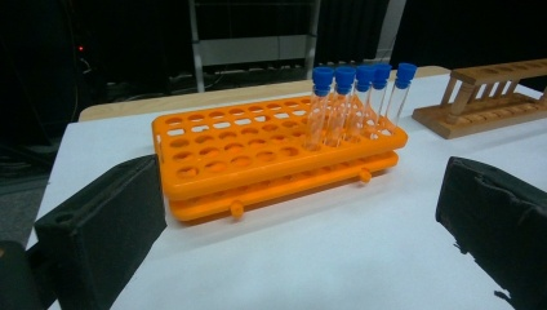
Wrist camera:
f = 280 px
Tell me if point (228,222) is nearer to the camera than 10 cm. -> No.
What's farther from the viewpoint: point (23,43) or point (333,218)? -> point (23,43)
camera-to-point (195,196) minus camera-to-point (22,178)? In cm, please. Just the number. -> -98.2
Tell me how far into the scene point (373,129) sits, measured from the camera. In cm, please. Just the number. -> 27.6
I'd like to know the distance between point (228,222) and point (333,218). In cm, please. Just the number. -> 9.4
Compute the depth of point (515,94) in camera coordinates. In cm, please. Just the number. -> 48.0
